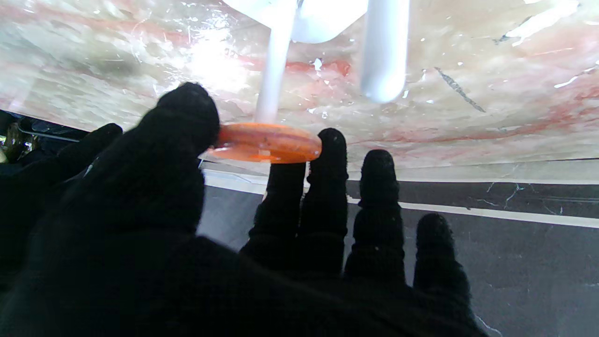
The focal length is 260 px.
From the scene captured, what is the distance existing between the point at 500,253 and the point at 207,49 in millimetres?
471

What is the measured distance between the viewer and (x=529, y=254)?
354 mm

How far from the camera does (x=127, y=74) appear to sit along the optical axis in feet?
0.948

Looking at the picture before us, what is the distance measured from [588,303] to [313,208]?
0.395 meters

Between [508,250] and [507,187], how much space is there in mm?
106

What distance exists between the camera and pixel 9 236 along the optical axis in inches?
7.42

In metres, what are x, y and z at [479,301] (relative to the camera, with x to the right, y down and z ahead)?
(0.259, 0.199, 0.368)

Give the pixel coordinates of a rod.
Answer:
[275, 61]

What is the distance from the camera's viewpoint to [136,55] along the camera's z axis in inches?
9.83

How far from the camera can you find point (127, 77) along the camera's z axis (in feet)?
0.974

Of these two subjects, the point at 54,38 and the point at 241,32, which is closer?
the point at 241,32

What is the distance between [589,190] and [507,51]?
0.325m

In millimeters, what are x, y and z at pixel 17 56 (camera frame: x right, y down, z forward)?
(-319, -121, 278)

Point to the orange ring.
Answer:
[264, 143]

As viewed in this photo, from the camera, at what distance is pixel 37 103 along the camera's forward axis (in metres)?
0.438

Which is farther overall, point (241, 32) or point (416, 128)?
point (416, 128)

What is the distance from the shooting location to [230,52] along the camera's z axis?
22.5 cm

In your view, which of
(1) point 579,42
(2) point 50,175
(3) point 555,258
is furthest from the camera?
(3) point 555,258

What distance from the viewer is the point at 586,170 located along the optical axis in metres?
0.362
